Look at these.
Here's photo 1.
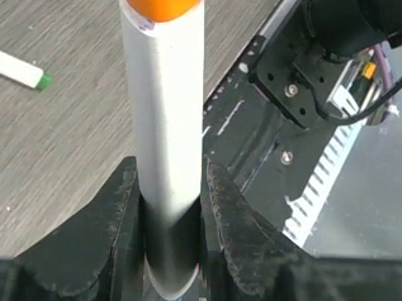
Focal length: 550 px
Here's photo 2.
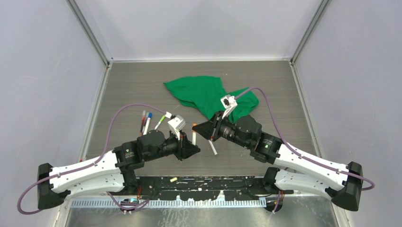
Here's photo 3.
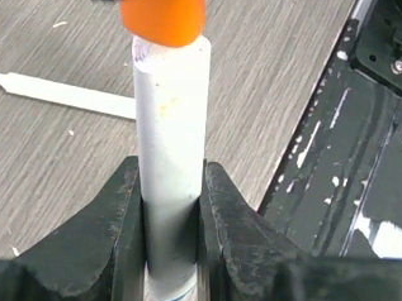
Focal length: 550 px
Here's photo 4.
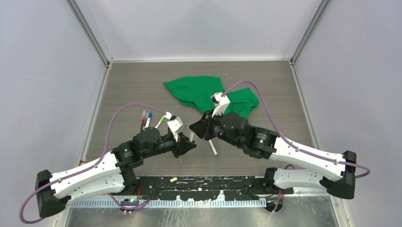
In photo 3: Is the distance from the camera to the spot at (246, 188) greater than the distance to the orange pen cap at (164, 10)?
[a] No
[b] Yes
b
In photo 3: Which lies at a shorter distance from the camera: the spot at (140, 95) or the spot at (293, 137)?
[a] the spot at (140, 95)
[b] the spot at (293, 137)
a
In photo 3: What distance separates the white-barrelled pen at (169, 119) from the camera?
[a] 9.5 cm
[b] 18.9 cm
a
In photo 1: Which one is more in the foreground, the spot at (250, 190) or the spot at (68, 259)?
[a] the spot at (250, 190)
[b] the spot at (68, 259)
b
